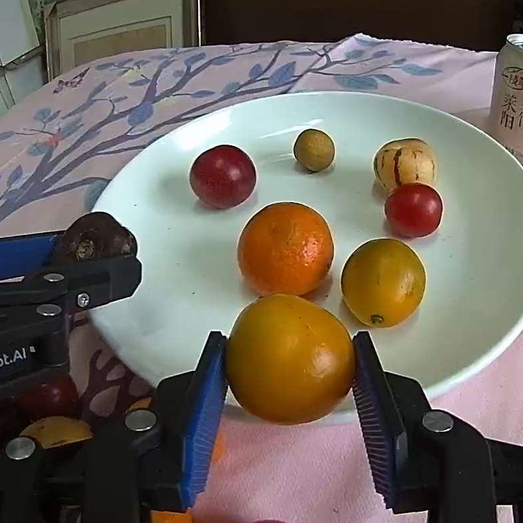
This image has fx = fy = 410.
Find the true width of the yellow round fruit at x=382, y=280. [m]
0.036

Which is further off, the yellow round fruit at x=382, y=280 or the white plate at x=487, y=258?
white plate

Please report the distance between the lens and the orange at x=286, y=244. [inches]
7.1

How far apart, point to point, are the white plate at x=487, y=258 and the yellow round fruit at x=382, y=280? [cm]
7.3

